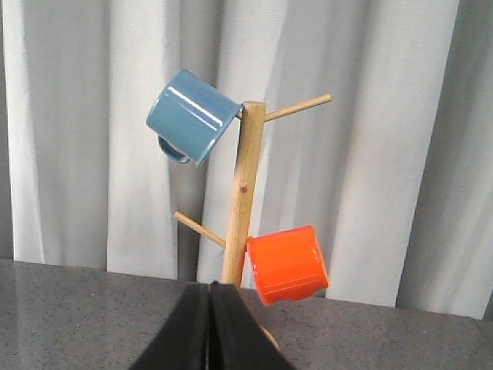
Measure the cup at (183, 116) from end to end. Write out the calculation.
True size ≈ 6.7 cm
Opposite edges: (157, 97), (216, 139)
Size in pixels = sqrt((216 - 157)^2 + (139 - 97)^2) = 72 px
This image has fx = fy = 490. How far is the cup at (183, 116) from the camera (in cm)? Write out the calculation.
Distance = focal length * true size / size in pixels = 490 * 6.7 / 72 = 45.6 cm
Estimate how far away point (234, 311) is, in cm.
10.0
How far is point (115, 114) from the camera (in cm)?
63.9
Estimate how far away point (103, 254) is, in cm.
72.7
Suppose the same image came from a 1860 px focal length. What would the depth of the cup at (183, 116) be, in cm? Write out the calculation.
Distance = focal length * true size / size in pixels = 1860 * 6.7 / 72 = 173.1 cm
